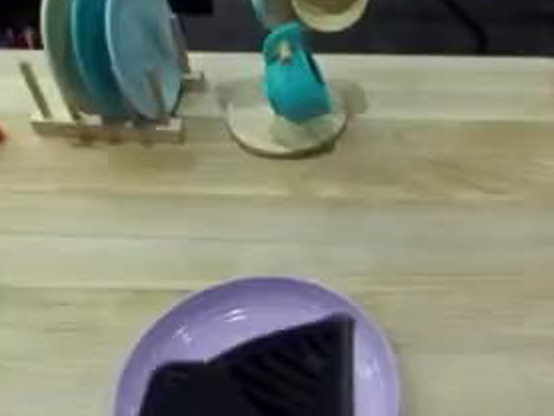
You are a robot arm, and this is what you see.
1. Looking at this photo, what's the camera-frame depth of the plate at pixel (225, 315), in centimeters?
51 centimeters.
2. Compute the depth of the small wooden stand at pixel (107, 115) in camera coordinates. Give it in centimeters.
63 centimeters.
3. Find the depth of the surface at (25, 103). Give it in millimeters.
698 millimeters.
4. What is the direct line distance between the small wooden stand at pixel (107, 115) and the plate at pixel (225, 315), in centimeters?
22 centimeters.
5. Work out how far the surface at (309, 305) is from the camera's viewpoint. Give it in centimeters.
51 centimeters.
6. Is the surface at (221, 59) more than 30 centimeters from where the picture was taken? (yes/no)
Yes.
